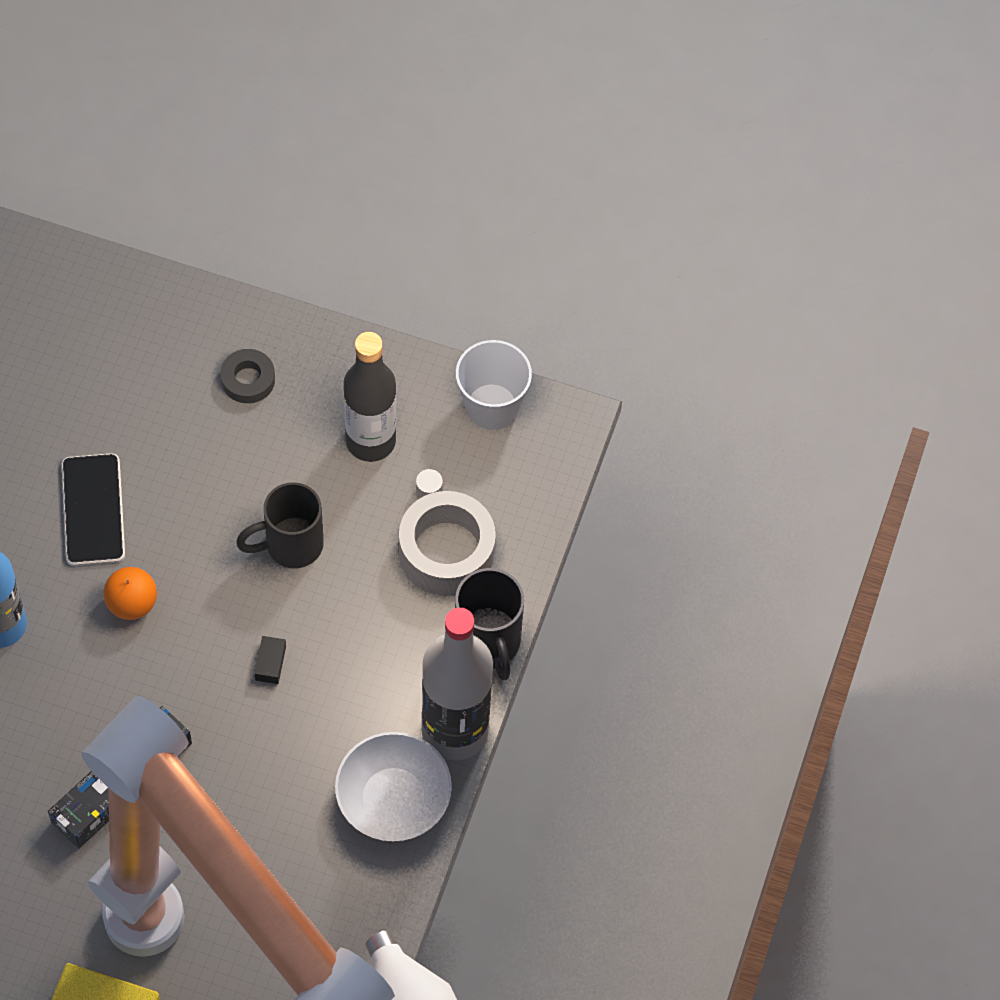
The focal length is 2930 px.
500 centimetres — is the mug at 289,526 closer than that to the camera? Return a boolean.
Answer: true
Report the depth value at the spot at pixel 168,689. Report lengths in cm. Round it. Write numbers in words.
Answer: three hundred thirty-three centimetres
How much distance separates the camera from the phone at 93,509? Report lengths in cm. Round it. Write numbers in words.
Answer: three hundred forty-two centimetres
